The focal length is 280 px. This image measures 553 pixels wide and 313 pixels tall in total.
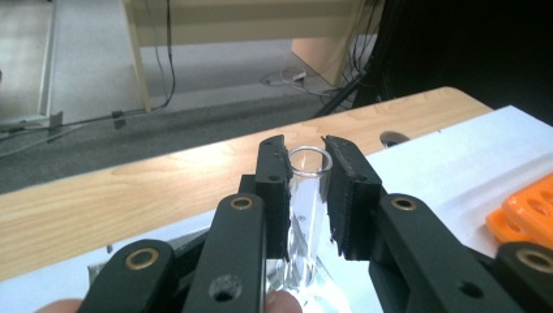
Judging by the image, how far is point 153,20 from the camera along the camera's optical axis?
118.7 cm

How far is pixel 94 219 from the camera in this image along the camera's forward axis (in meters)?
0.24

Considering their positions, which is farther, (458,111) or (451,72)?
(451,72)

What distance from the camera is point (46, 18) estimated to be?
7.014ft

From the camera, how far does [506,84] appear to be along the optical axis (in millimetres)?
989

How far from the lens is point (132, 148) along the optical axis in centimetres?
125.3

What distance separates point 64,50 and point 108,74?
1.548 ft

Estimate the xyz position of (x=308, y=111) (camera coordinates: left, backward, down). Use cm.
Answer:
(-18.7, -164.2, -26.1)

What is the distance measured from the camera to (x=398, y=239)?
62 mm

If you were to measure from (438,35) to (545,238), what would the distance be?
47.57 inches

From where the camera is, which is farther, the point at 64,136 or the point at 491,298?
the point at 64,136

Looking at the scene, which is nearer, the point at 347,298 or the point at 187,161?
the point at 347,298

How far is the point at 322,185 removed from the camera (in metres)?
0.09

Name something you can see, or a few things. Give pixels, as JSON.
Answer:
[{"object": "clear tube", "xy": [307, 189]}]

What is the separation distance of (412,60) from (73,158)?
1548 millimetres

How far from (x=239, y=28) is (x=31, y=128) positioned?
1051mm

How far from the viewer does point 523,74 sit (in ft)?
3.08

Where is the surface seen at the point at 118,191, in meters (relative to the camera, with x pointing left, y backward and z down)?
(0.151, -0.269, 0.033)
